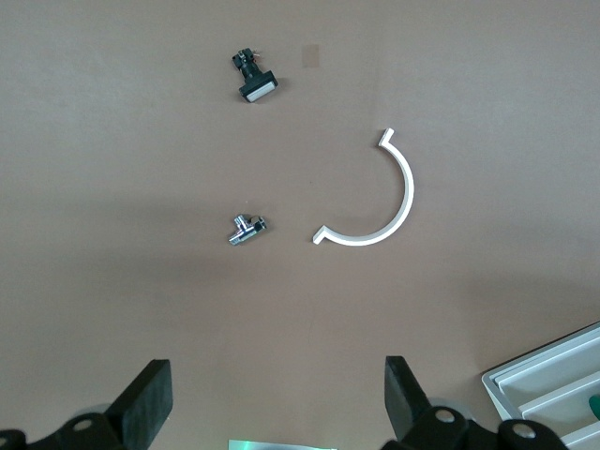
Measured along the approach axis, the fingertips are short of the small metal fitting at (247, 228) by 37 cm.
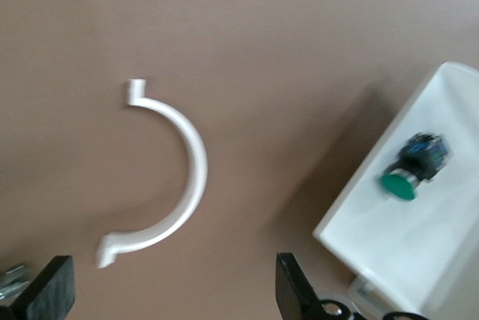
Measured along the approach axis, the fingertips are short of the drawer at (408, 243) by 25 cm.
